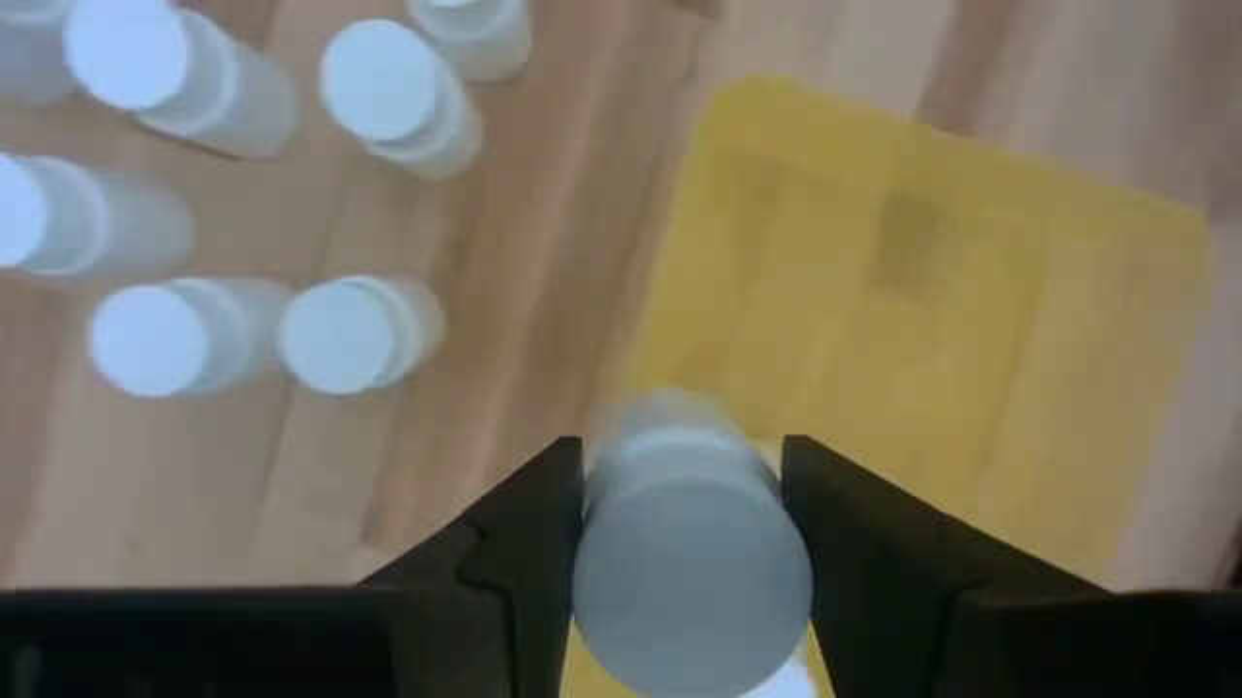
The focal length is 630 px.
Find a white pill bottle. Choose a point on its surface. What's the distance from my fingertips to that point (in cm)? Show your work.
Where the fingertips would meet: pixel (685, 459), depth ≈ 10.9 cm
White pill bottle: pixel (691, 553), depth ≈ 8.7 cm
Ahead = object depth - fingertip depth = 8.7 - 10.9 = -2.2 cm
Right of the fingertips ≈ -0.1 cm
Down from the fingertips ≈ 0.9 cm
Distance = sqrt(ahead^2 + right^2 + down^2) = sqrt((-2.2)^2 + (-0.1)^2 + 0.9^2) = 2.4 cm
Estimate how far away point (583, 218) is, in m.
0.268
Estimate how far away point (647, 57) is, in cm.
26.1
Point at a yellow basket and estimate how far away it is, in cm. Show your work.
Pixel: (953, 309)
Opposite edges: (670, 219), (1167, 403)
Apparent size = sqrt((1167 - 670)^2 + (403 - 219)^2) = 530 px
Actual size ≈ 25.0 cm
Distance = focal length * actual size / apparent size = 630 * 25.0 / 530 = 29.7 cm
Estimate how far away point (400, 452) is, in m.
0.277
